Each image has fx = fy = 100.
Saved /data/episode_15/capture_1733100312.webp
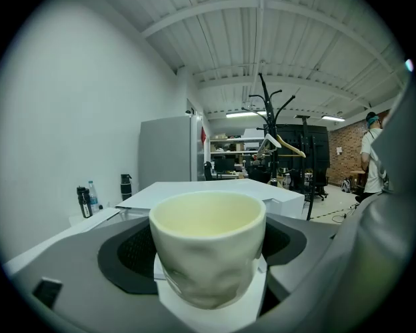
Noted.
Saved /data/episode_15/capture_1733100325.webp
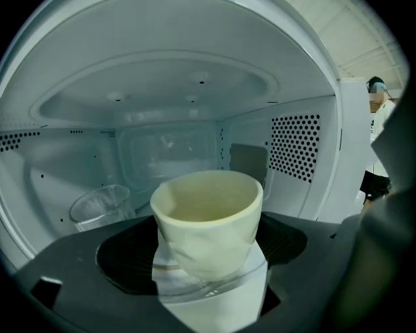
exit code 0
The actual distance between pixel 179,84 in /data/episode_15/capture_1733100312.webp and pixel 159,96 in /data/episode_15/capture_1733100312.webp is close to 58 centimeters.
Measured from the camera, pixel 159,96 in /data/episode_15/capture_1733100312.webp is 109 centimeters away.
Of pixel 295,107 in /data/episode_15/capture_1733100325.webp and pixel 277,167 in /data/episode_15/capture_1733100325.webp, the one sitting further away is pixel 277,167 in /data/episode_15/capture_1733100325.webp.
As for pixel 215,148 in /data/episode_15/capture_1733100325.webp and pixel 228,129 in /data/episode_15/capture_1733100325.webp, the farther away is pixel 215,148 in /data/episode_15/capture_1733100325.webp.
